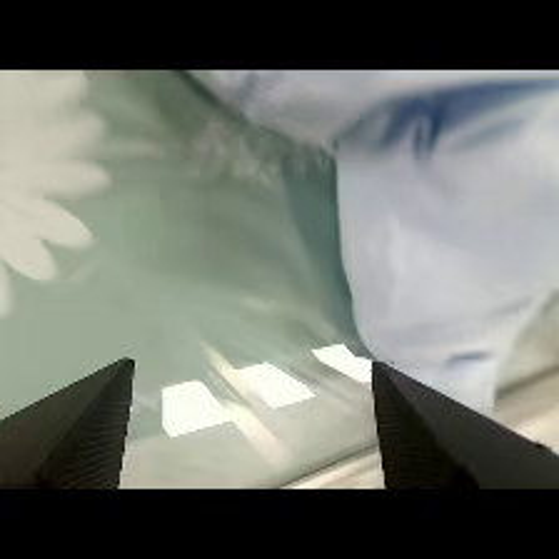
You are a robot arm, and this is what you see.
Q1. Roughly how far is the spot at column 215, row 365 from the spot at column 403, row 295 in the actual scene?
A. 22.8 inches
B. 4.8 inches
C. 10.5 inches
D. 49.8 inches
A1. B. 4.8 inches

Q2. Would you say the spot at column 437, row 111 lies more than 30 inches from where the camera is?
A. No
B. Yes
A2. A. No

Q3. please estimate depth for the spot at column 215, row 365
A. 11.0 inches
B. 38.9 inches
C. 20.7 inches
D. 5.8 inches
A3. A. 11.0 inches

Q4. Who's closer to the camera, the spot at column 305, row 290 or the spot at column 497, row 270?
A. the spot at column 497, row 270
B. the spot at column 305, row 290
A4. B. the spot at column 305, row 290

